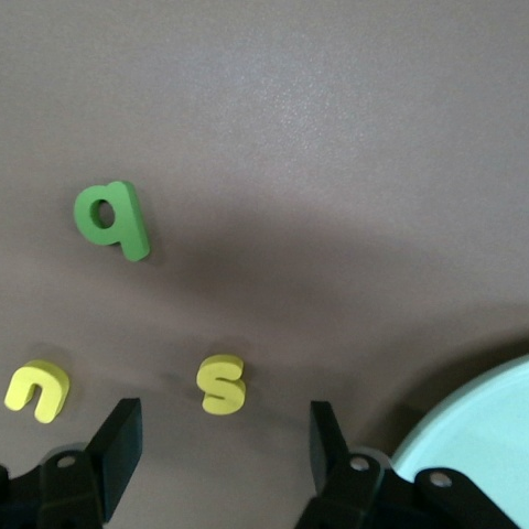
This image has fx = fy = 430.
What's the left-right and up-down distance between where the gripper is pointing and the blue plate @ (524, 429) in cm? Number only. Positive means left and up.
[-12.8, -1.4]
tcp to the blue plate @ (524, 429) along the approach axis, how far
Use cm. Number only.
1.8
